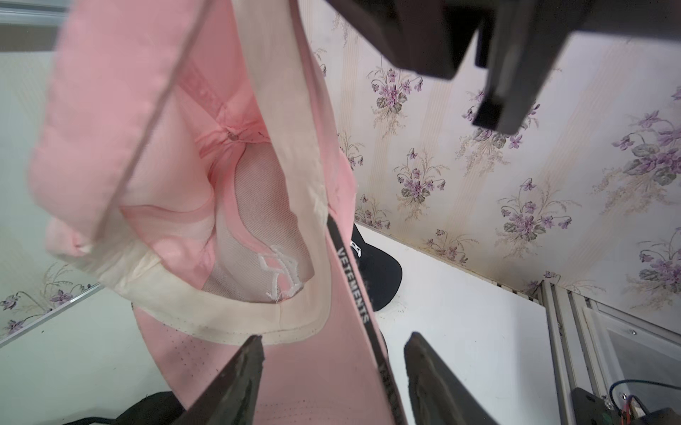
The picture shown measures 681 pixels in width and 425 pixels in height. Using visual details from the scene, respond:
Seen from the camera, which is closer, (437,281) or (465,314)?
(465,314)

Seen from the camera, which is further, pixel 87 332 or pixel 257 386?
pixel 87 332

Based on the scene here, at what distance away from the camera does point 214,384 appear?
0.068 m

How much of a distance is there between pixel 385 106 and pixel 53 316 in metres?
0.714

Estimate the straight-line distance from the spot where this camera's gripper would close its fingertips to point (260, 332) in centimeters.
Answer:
7.2

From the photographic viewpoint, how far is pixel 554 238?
48.9 centimetres

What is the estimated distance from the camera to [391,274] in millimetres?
488

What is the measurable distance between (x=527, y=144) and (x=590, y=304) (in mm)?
340

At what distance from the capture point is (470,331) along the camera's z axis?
1.374 ft

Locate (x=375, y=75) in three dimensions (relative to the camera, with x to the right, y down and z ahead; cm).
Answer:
(8.8, -28.4, 53.9)

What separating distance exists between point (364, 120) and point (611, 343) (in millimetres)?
624

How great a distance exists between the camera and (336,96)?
0.607 m

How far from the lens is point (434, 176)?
0.564m

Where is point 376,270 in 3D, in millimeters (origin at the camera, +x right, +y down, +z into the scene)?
(83, 117, 492)

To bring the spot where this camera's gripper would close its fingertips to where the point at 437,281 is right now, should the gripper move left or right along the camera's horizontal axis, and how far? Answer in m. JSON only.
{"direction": "right", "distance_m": 0.212}

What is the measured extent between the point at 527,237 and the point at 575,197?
0.109 metres

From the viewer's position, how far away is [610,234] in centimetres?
44.1

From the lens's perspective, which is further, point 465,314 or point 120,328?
point 465,314

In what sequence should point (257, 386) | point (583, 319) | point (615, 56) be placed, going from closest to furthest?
point (257, 386) → point (615, 56) → point (583, 319)

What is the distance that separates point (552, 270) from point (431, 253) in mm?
247

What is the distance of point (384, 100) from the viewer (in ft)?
1.809

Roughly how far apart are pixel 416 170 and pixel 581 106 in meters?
0.290

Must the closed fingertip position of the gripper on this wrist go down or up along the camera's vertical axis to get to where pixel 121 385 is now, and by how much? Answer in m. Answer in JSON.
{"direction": "down", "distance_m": 0.169}

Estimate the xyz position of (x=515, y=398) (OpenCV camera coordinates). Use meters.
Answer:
(0.258, 0.254, 0.343)

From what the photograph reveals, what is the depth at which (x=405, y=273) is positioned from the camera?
1.683ft

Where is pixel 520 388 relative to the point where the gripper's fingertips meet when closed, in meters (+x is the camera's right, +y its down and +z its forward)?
(0.273, 0.198, 0.258)

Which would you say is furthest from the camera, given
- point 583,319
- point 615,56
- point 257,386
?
point 583,319
